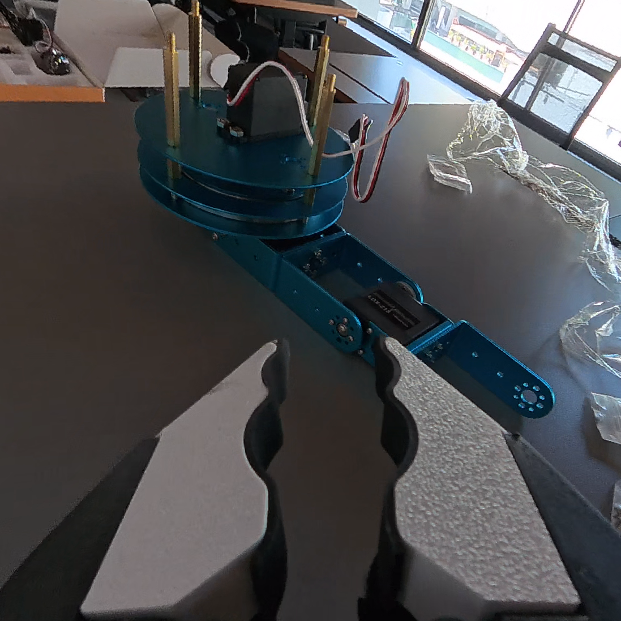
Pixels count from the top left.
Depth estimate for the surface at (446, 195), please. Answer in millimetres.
421 millimetres

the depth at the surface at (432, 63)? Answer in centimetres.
417.6 centimetres

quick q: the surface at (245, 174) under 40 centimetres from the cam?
Yes

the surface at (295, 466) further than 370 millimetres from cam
No

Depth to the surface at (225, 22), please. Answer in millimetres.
2595 millimetres

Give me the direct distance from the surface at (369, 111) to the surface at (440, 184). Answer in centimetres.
15.1 centimetres

